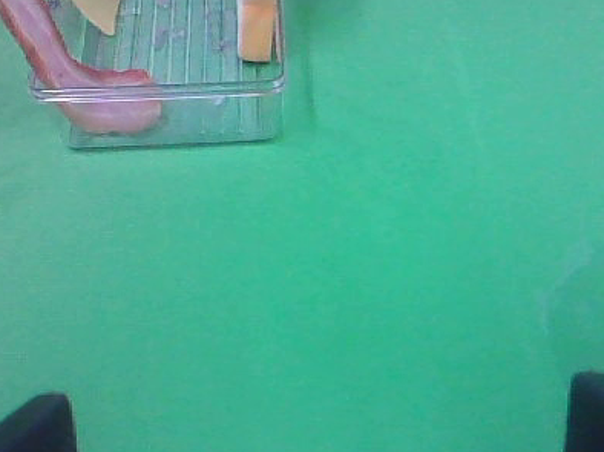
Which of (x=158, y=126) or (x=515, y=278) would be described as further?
(x=158, y=126)

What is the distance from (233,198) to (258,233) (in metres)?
0.028

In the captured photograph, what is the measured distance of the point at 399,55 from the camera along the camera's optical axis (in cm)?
48.3

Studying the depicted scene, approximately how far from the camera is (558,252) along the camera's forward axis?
39.7 cm

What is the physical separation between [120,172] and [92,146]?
0.025 m

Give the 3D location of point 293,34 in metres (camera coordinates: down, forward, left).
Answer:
(-0.123, 0.494, 0.005)

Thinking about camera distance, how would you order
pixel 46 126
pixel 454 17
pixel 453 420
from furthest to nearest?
pixel 454 17, pixel 46 126, pixel 453 420

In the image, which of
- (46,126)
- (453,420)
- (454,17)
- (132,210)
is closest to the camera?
(453,420)

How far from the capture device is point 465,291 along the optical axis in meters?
0.384

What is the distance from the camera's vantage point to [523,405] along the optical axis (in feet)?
1.147

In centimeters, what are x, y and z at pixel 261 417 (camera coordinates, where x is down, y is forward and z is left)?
(8.7, 34.7, 1.8)

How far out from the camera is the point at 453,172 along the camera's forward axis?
1.406 feet

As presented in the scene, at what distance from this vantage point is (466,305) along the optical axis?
380mm

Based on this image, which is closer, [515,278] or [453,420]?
[453,420]

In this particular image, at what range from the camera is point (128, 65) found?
1.561 ft

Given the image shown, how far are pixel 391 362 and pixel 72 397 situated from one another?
0.488 ft

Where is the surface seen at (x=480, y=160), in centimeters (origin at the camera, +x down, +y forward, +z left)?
(-3.7, 43.3, -10.1)

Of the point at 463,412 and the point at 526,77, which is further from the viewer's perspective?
the point at 526,77

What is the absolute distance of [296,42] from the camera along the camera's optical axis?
0.490 metres

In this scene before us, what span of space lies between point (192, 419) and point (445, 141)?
0.212 metres

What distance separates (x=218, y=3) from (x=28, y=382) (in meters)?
0.277

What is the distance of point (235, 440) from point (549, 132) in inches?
9.90

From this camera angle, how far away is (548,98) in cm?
46.0
